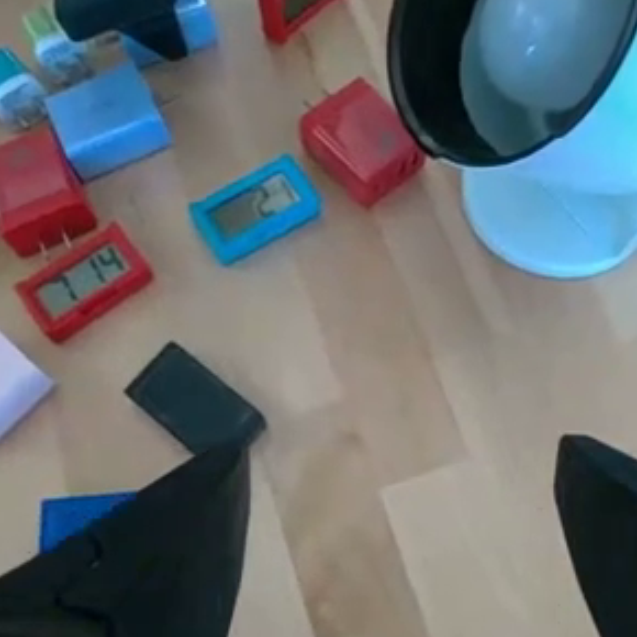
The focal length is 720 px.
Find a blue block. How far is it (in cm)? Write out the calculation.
Pixel: (110, 128)
Edges: (62, 142), (155, 101)
Span in the image = √((155 - 62)² + (142 - 101)²) = 102 px
Real span ≈ 5.5 cm
Distance from the camera = focal length × real span / span in the image = 720 × 5.5 / 102 = 38.8 cm
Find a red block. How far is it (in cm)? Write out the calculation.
Pixel: (31, 185)
Edges: (8, 142), (57, 247)
Span in the image = √((57 - 8)² + (247 - 142)²) = 116 px
Real span ≈ 6.3 cm
Distance from the camera = focal length × real span / span in the image = 720 × 6.3 / 116 = 39.1 cm
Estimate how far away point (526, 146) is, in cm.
29.4
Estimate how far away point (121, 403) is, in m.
0.357
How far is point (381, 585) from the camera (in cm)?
32.2
